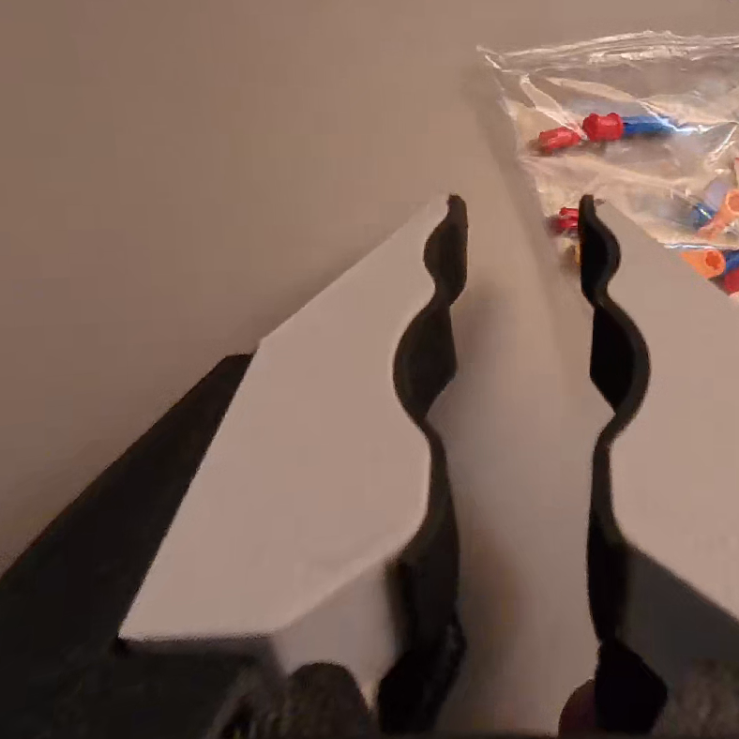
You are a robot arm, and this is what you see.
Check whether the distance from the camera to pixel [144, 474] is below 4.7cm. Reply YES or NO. NO
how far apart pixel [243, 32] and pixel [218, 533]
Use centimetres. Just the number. 11.9
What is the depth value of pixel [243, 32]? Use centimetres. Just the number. 15.9
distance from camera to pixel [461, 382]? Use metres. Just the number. 0.156
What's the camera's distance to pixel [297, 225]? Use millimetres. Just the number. 154
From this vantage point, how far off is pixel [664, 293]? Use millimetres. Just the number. 98
